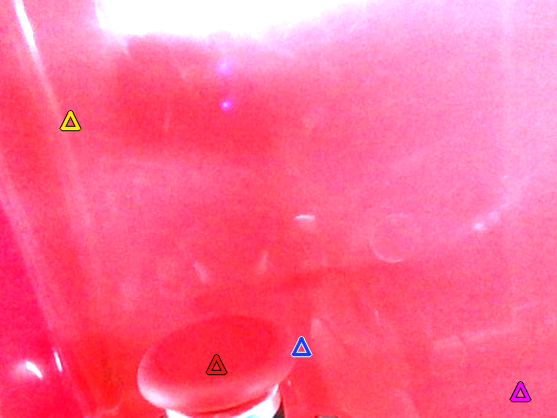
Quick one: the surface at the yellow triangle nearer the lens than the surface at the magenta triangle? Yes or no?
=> Yes.
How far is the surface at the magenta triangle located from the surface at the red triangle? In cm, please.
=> 12.1
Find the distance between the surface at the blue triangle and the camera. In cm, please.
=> 18.2
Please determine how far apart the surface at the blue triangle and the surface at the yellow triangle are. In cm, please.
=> 10.0
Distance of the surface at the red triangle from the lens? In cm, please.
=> 13.5
